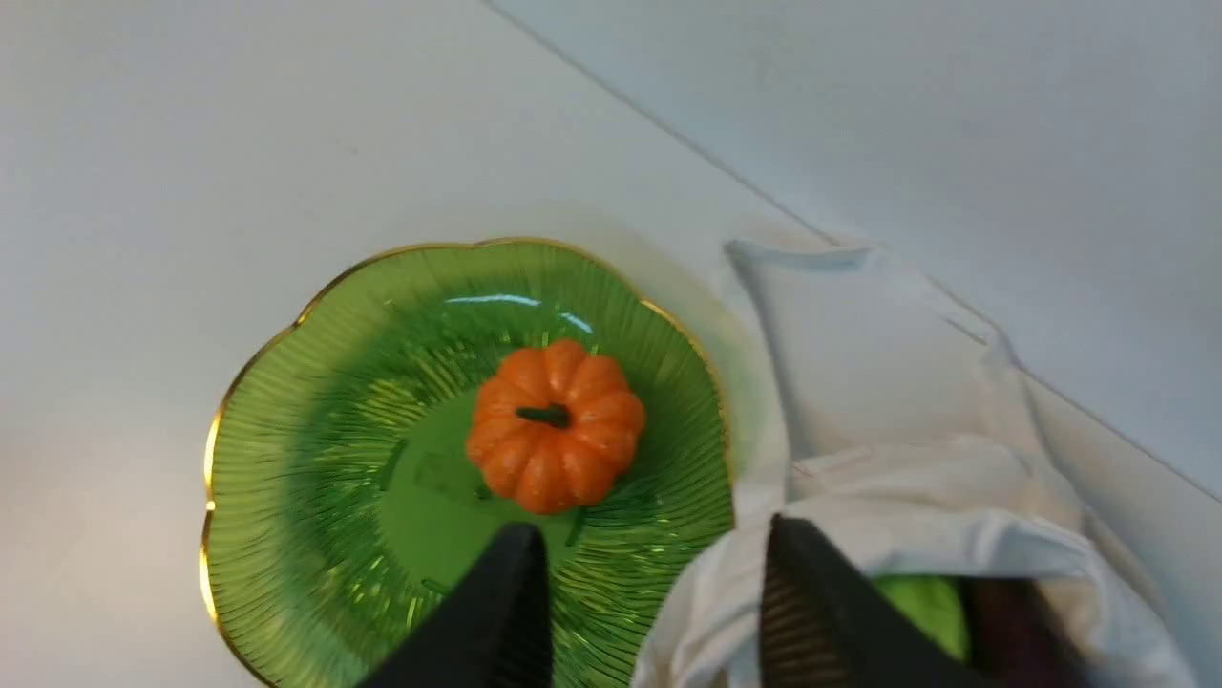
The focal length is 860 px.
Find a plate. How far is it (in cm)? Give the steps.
Location: (354, 517)
Edges: (205, 465), (725, 461)
Apparent size = sqrt((725 - 205)^2 + (465 - 461)^2) = 520 px
Real size: about 24.1 cm
Depth = focal length * real size / apparent size = 860 * 24.1 / 520 = 39.9 cm
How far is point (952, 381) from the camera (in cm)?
44.4
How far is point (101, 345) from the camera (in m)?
0.418
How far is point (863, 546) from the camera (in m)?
0.350
